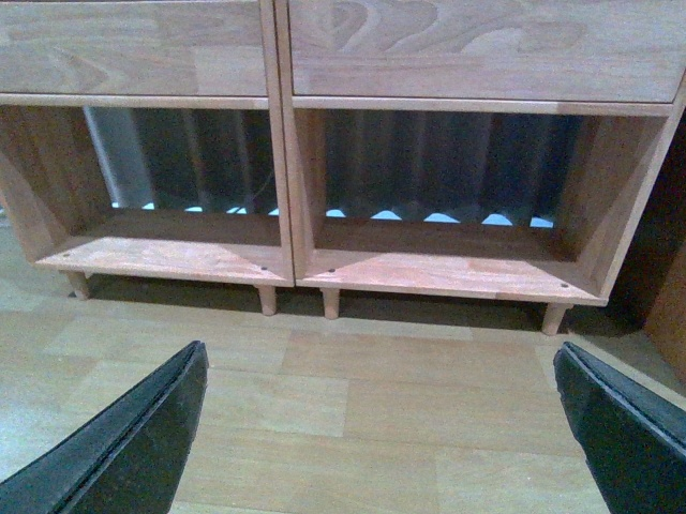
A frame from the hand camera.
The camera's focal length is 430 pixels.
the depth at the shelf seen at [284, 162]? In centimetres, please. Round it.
73
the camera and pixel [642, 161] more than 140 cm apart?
No.
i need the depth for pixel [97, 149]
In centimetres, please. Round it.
105
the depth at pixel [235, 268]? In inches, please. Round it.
36
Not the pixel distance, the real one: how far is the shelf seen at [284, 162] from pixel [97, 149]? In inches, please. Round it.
24
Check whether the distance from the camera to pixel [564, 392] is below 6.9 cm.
No.
